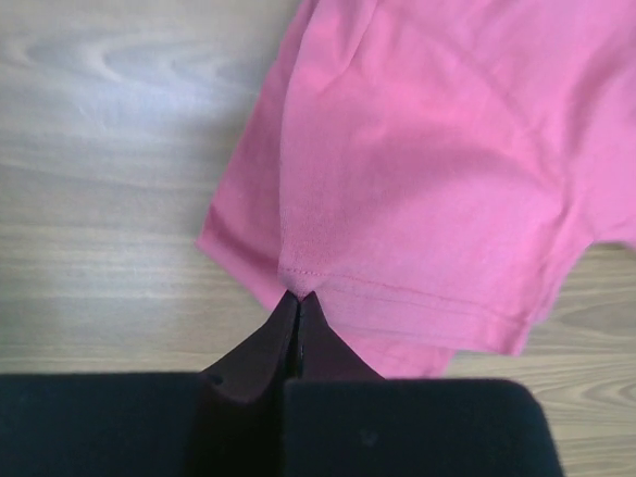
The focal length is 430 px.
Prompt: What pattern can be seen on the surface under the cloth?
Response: Wood grain

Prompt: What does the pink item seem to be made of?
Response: Soft fabric

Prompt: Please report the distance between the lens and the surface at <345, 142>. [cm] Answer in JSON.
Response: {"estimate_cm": 24.0}

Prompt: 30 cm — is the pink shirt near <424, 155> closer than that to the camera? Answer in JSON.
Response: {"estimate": true}

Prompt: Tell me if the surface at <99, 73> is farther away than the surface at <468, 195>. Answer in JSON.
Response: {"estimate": false}

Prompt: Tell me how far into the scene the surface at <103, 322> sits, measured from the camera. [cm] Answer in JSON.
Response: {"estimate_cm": 25.2}

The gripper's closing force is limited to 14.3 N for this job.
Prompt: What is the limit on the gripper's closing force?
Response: 14.3 N

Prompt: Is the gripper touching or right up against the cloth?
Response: Yes, at its edge

